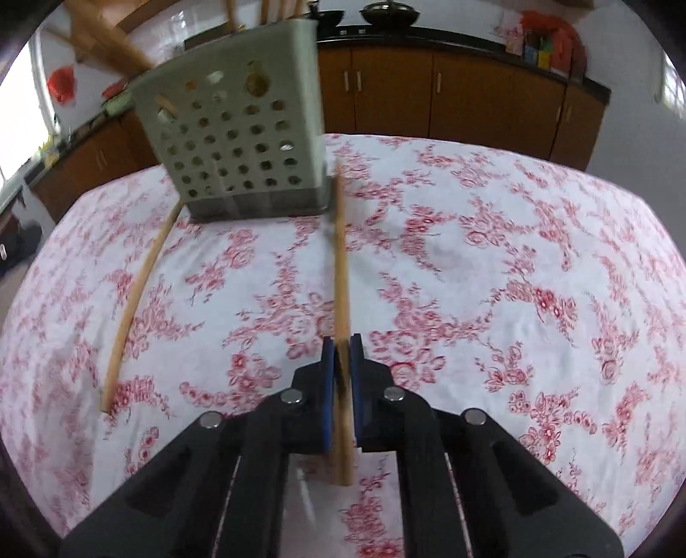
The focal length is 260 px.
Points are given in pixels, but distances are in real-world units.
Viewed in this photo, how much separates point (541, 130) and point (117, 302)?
176.2cm

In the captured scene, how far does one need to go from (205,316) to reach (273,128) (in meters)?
0.13

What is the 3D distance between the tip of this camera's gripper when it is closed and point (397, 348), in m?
0.03

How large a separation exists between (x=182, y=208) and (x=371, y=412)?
0.852 ft

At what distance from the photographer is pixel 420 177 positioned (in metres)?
0.23

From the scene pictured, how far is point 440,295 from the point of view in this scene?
0.15m

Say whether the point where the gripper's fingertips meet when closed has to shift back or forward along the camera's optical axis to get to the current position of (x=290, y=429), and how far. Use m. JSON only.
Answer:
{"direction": "back", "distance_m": 0.061}

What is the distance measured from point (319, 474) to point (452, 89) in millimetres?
1430

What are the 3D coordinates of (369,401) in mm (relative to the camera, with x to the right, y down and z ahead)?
(9, 40, 79)

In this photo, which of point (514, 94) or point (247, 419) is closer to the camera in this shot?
point (247, 419)

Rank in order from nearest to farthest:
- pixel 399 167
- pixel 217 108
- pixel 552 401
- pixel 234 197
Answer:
1. pixel 552 401
2. pixel 217 108
3. pixel 234 197
4. pixel 399 167

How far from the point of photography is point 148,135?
0.445 feet

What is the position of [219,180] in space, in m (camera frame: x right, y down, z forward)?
(-0.094, -0.076, 0.176)

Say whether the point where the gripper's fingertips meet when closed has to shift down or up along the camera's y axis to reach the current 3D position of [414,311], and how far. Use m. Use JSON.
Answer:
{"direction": "up", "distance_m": 0.019}

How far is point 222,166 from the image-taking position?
0.545ft

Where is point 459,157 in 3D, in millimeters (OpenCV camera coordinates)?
(134, -139, 254)

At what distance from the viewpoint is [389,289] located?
15.2 cm

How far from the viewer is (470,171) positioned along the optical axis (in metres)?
0.23

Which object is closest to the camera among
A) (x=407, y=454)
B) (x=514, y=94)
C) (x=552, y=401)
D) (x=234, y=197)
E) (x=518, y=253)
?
(x=407, y=454)

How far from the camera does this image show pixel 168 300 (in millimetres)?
158

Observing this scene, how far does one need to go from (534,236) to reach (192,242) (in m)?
0.28

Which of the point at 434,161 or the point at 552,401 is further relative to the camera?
the point at 434,161

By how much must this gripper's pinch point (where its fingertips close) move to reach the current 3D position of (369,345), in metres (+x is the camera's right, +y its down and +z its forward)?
(0.013, -0.003, 0.002)

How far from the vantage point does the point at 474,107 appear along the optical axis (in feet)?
3.26

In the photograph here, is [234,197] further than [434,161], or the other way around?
[434,161]

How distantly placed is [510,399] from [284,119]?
204 millimetres

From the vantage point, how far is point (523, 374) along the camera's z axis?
11.0 centimetres
